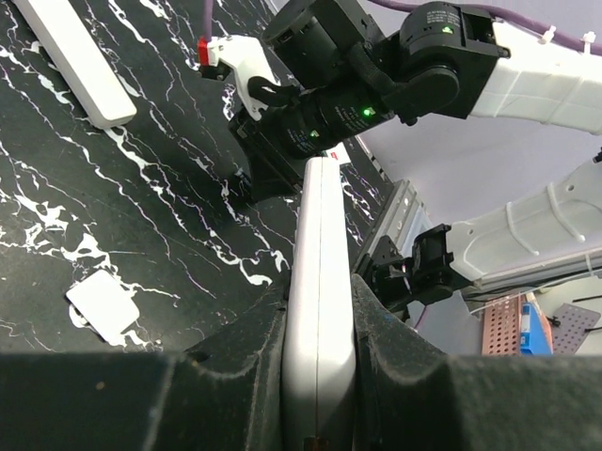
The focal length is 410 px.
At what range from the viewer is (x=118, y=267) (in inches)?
13.68

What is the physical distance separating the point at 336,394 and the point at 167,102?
42.3cm

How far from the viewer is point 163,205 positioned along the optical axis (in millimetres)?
397

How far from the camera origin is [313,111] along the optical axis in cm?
35.7

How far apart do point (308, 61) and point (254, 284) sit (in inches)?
9.39

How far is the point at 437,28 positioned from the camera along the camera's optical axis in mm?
287

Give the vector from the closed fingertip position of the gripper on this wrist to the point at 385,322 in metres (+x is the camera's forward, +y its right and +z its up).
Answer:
(-0.055, 0.012, -0.004)

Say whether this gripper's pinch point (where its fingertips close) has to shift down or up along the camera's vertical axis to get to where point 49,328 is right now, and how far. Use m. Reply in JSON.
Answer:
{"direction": "down", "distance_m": 0.054}

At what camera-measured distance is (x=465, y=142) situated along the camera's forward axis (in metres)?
0.72

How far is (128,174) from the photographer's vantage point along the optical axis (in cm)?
38.2

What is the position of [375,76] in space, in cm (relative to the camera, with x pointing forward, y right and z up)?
(30.6, 5.7, 11.3)

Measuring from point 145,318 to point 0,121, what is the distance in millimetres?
186

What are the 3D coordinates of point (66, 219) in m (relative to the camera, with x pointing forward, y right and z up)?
(0.330, -0.184, 0.005)

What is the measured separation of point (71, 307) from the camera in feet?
1.02

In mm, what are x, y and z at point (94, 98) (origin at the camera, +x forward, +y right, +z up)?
(360, -176, 109)

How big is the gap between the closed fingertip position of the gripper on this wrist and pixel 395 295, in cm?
44.6

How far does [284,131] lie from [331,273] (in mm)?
288

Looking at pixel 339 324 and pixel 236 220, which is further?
pixel 236 220

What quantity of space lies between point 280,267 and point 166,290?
0.15 metres

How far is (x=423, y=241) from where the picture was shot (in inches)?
21.40

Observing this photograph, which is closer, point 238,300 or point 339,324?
point 339,324

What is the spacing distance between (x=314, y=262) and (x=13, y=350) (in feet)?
0.87

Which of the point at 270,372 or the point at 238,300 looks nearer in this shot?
the point at 270,372

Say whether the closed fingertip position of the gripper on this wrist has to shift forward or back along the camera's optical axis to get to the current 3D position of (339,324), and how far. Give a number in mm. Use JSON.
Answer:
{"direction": "back", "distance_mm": 56}

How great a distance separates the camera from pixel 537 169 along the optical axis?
27.46 inches

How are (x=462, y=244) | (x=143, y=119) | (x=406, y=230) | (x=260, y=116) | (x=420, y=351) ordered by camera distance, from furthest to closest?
(x=406, y=230)
(x=462, y=244)
(x=143, y=119)
(x=260, y=116)
(x=420, y=351)

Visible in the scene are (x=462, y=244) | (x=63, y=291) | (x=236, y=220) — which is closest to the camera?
(x=63, y=291)
